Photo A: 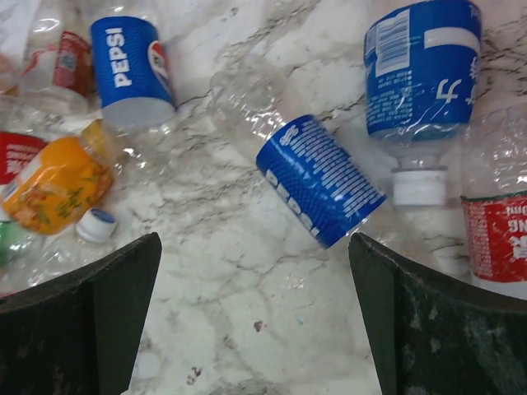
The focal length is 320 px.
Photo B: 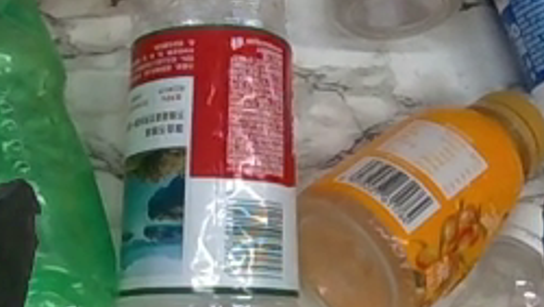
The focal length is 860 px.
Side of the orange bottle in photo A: left.
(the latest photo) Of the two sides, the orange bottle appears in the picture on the right.
